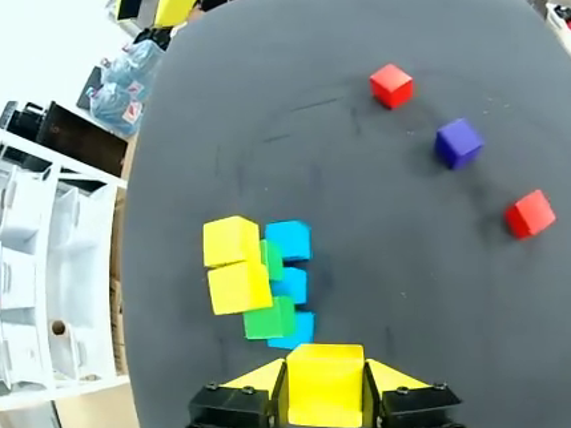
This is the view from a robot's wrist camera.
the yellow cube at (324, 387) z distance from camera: 10 cm
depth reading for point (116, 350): 121 cm
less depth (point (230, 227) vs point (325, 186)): point (230, 227)
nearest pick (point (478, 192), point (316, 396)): point (316, 396)
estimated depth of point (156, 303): 31 cm
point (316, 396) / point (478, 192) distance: 22 cm
